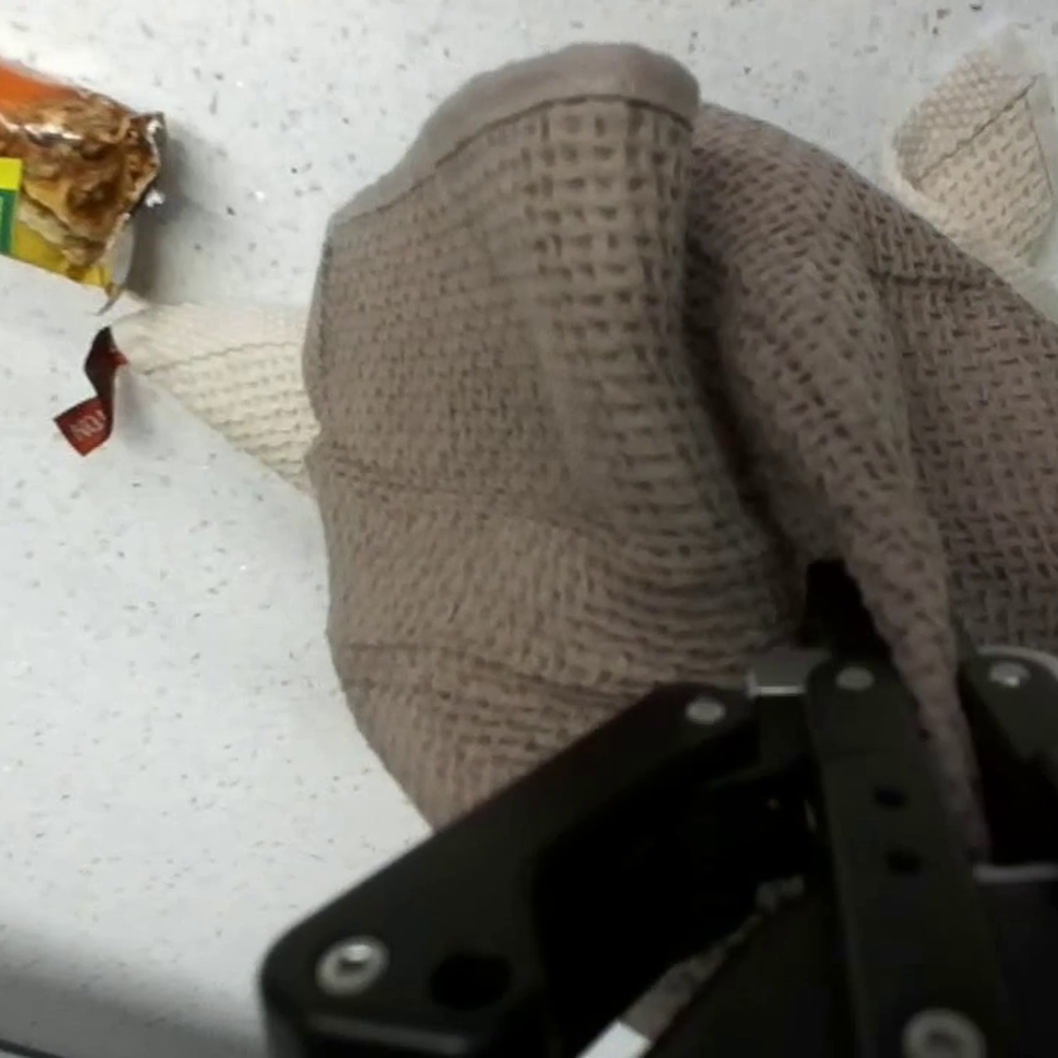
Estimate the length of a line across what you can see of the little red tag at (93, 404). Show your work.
Physical span ~ 2.9 cm
Opposite edges: (73, 447), (119, 350)
Span in pixels = sqrt((119 - 73)**2 + (447 - 350)**2) = 107 px
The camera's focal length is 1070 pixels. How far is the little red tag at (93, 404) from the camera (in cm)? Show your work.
Depth = focal length * physical span / span in pixels = 1070 * 2.9 / 107 = 29.0 cm
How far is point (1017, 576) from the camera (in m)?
0.165
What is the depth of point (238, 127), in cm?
27.2
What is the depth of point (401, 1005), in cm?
7.9
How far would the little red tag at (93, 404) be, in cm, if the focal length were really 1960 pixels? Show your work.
Depth = focal length * physical span / span in pixels = 1960 * 2.9 / 107 = 53.1 cm
